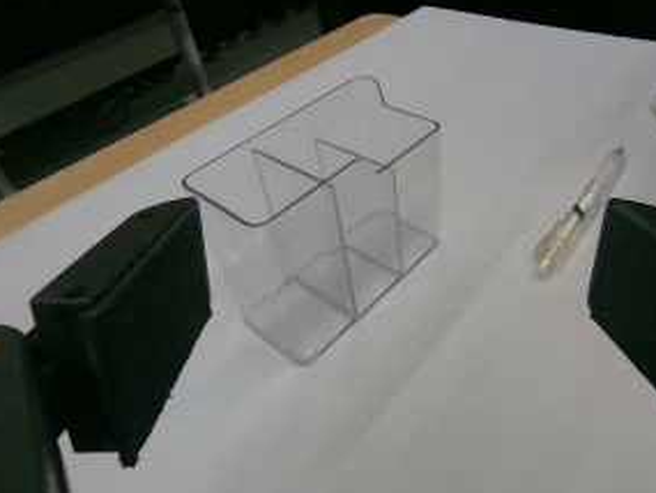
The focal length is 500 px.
| the organizer span across | 13.3 cm |
| the organizer distance to camera | 23.4 cm |
| Distance (the pen at pixel column 576, row 215, the organizer at pixel column 321, row 236) | 18.5 cm |
